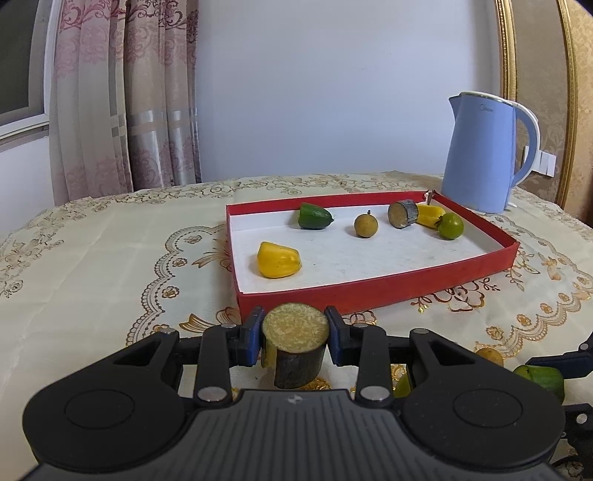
From the viewpoint of this photo, the red cardboard tray at pixel (371, 292) is 204 mm away.
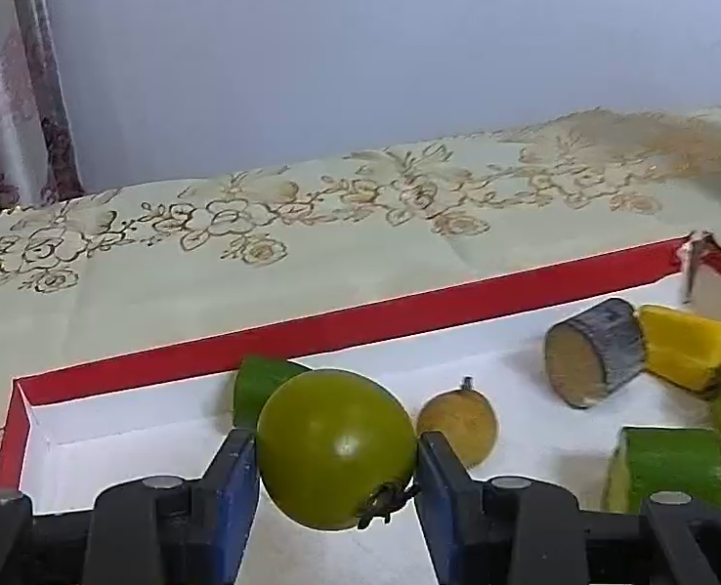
From the viewpoint of this photo, the green tomato at pixel (335, 449) is 141 mm away.
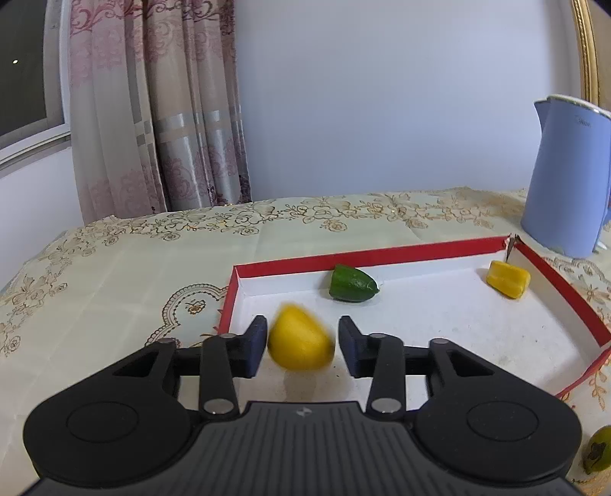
From the viewpoint of this photo, the yellow fruit at pixel (300, 338) is 130 mm away.
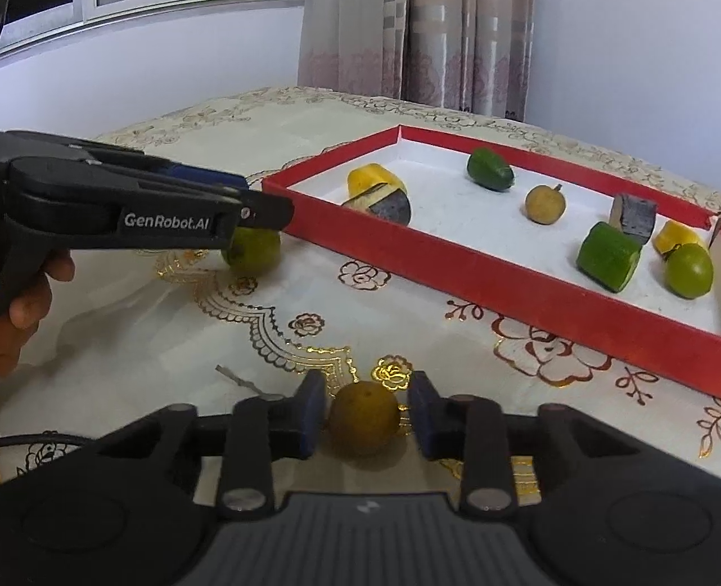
From the viewpoint of this photo, the round brown fruit at pixel (364, 419) is 139 mm away.
